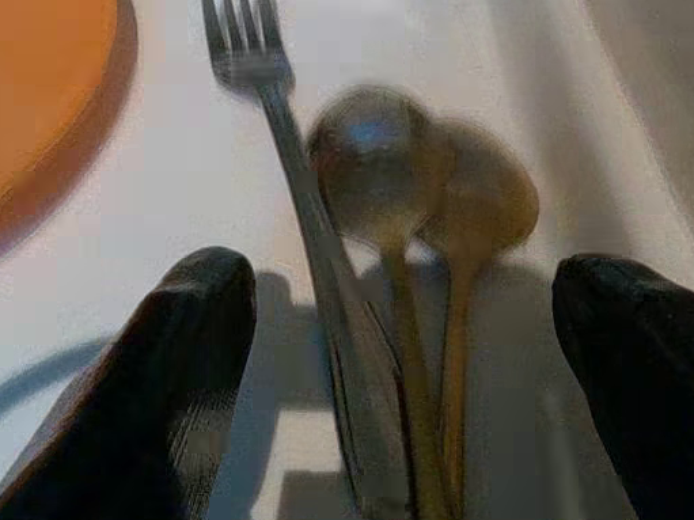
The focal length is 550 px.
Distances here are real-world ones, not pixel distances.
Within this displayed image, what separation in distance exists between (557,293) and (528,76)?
0.094m

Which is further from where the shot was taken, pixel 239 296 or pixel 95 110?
pixel 95 110

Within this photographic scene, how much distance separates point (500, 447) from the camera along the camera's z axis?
0.109m

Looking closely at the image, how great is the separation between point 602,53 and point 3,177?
15.7cm

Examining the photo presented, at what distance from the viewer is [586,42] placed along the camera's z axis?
153 millimetres

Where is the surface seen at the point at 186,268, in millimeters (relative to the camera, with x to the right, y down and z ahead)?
(-26, 1, 90)

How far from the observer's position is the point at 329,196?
0.476 ft

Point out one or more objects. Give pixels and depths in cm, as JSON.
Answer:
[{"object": "silver fork", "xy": [313, 236], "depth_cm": 13.8}]

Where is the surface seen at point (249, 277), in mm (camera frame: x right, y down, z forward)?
(-18, 3, 99)

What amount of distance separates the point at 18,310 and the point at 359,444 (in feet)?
0.262

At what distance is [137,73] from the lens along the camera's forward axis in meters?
0.174

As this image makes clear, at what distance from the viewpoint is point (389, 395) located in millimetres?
114

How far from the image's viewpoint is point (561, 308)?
0.326ft

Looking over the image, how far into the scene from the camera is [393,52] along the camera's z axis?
195 mm

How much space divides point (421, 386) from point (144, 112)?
11.5 centimetres

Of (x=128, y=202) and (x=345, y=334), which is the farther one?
(x=128, y=202)

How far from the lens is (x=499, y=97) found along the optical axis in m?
0.177

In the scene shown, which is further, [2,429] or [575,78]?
[575,78]
